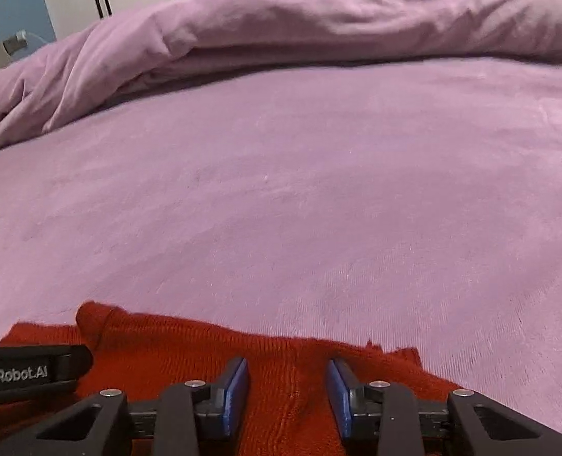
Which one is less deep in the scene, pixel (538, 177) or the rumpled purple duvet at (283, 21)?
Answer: Pixel (538, 177)
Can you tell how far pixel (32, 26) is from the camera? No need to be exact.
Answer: 169 centimetres
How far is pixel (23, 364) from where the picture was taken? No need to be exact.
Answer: 11 centimetres
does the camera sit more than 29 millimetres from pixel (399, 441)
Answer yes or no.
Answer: Yes
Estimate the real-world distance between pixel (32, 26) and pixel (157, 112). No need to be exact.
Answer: 202 centimetres
